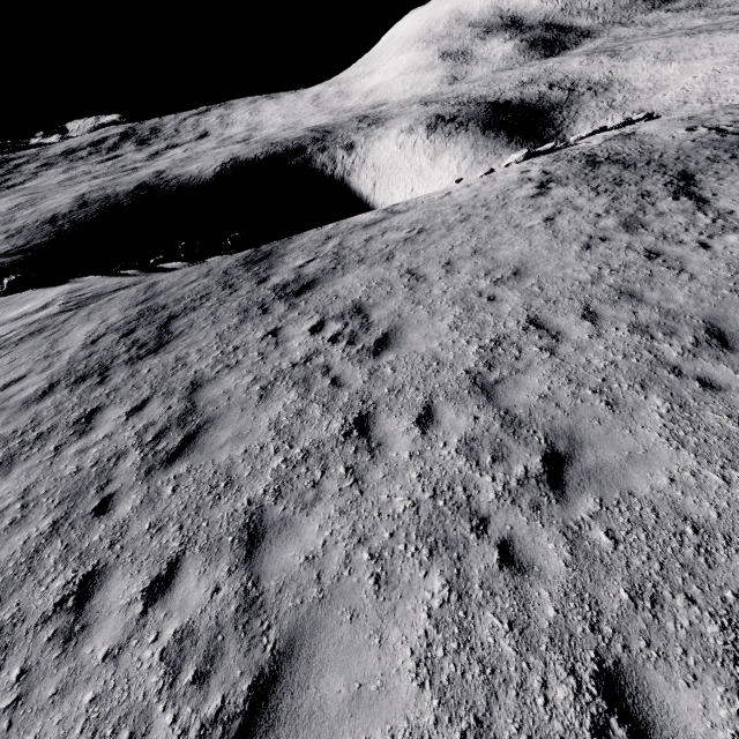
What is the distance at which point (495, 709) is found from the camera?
10.1 feet

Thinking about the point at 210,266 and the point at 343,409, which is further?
the point at 210,266

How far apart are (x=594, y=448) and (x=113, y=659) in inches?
241

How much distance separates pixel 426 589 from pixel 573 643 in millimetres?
1372

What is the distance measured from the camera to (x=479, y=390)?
20.1ft

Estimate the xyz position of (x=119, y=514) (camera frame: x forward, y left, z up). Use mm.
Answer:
(5445, 3684, -2136)

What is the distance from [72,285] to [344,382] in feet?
53.3

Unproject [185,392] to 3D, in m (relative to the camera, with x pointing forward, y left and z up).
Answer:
(7.66, 3.82, -0.47)

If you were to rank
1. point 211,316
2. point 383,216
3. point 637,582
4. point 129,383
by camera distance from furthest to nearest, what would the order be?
point 383,216 → point 211,316 → point 129,383 → point 637,582

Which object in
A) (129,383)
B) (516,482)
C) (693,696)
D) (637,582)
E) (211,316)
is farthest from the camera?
(211,316)

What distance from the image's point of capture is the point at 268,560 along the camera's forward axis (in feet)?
14.7

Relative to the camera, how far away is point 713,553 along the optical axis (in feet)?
12.2

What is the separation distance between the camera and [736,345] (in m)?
5.90

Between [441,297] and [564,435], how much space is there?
469cm

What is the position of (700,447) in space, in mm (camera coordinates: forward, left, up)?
(4641, -4155, -979)

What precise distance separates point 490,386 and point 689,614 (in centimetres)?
354

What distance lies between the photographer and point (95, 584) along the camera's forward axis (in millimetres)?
4637

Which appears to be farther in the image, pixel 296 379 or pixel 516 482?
pixel 296 379

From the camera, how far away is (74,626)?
428 cm

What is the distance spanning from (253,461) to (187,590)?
1882mm

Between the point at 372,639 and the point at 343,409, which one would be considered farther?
the point at 343,409

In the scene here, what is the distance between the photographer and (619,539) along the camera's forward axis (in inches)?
156

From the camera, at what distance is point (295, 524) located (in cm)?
480
